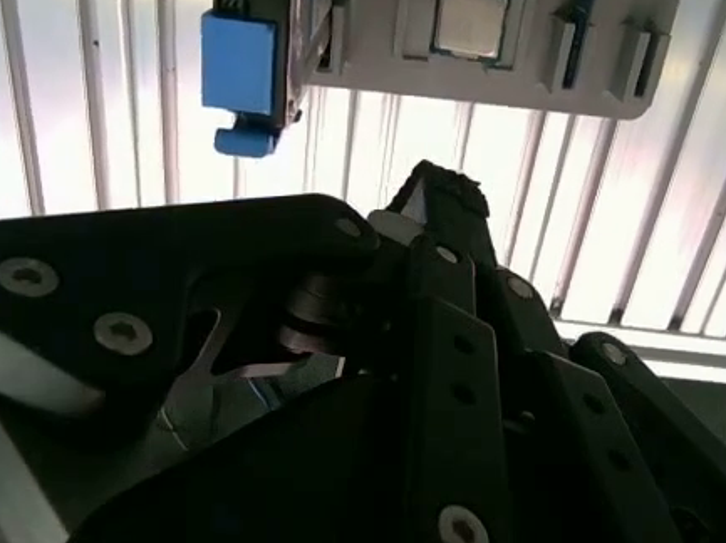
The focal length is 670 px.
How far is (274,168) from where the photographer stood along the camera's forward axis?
38.0 cm

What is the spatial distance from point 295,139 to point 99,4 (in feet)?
0.393

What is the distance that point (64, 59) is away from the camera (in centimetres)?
35.5

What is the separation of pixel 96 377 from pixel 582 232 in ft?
1.182

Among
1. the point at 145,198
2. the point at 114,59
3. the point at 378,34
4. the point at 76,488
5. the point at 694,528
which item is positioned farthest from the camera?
the point at 145,198

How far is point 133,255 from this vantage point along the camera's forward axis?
8.5cm

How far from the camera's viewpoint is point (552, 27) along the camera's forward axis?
320mm

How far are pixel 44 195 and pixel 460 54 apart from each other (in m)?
0.255

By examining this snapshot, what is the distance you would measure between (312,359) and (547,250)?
311mm

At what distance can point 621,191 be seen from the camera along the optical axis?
0.375 m

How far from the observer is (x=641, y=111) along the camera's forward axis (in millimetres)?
343

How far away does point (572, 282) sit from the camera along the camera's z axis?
40.9 centimetres

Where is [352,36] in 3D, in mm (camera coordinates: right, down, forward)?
(-5, -118, 330)

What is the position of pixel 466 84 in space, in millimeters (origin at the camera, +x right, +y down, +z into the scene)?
(54, -97, 340)

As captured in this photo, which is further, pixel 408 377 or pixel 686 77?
pixel 686 77

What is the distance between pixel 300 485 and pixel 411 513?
13 mm

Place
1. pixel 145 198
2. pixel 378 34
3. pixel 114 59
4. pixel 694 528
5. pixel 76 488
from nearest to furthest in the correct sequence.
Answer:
pixel 76 488, pixel 694 528, pixel 378 34, pixel 114 59, pixel 145 198

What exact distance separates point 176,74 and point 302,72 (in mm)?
161

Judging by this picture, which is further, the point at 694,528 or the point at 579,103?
the point at 579,103

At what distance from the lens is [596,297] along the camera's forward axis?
414mm

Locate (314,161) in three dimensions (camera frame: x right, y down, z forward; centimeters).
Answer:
(-2.7, -6.2, 37.7)

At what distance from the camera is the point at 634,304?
0.414 meters

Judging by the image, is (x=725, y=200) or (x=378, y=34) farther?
(x=725, y=200)
